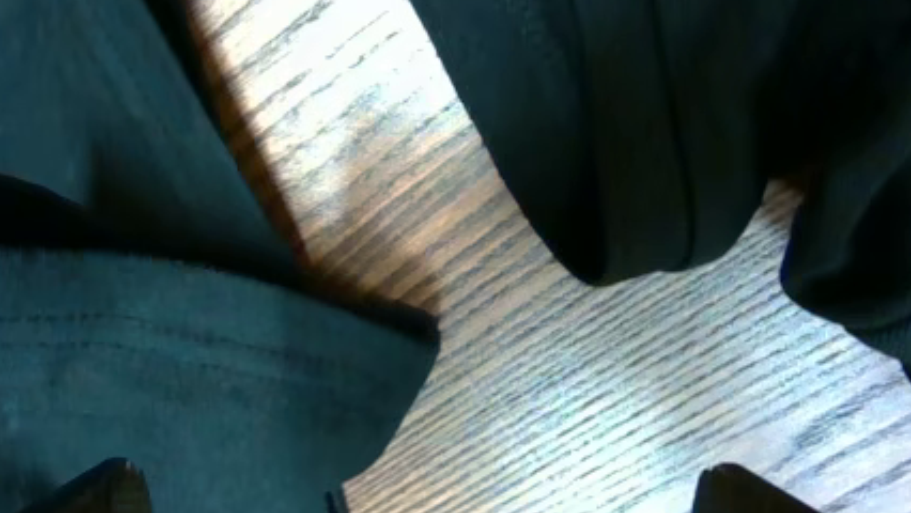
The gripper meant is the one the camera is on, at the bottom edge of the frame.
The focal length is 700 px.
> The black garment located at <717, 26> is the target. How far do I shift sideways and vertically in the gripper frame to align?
You'd move 52 mm to the right and 56 mm up.
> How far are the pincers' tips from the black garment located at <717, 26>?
Looks like 93 mm.
